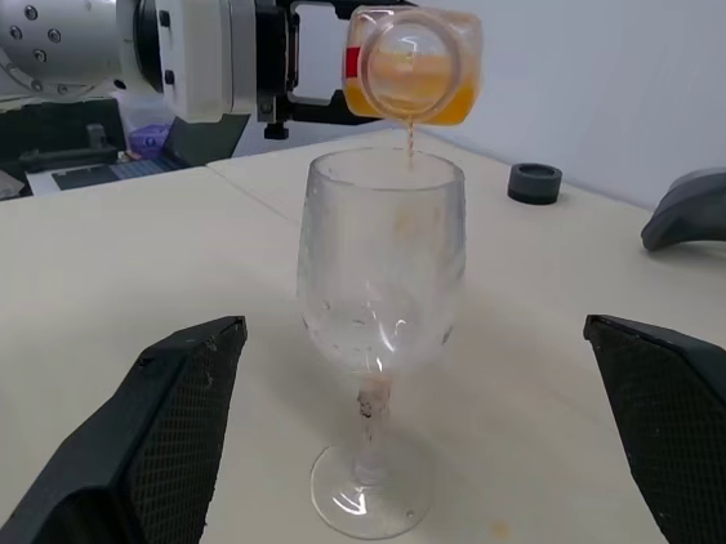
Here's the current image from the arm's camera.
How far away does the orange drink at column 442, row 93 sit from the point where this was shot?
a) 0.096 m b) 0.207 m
b)
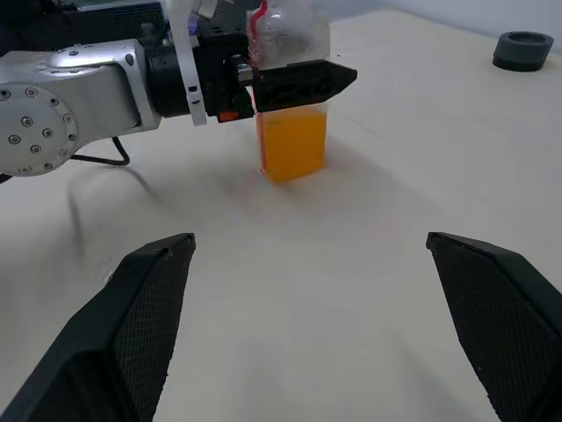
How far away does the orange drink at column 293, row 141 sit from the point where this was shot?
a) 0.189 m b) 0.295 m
b)
